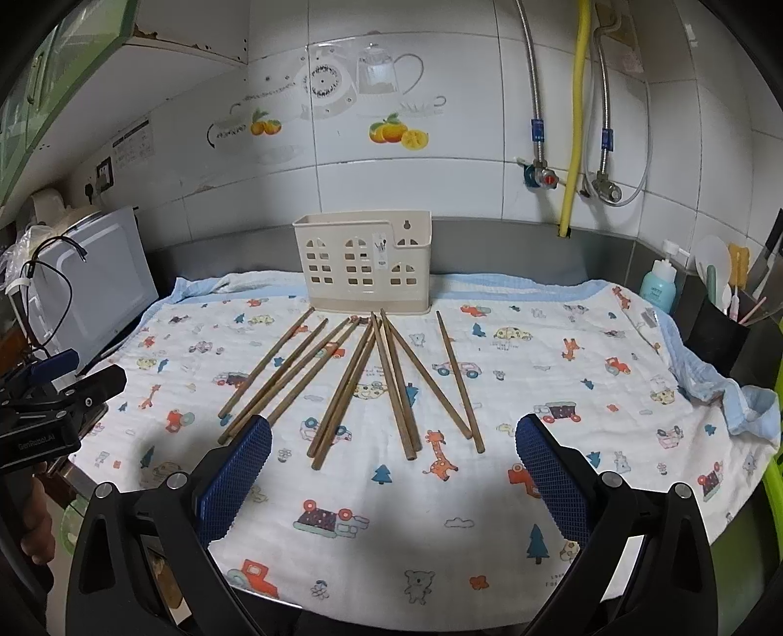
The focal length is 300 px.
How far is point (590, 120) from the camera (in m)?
0.346
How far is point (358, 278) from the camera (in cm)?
42.6
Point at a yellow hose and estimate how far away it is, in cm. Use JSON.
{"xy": [575, 118], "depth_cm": 33.3}
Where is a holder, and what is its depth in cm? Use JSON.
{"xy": [365, 262], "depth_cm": 40.9}
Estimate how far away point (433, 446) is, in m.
0.256
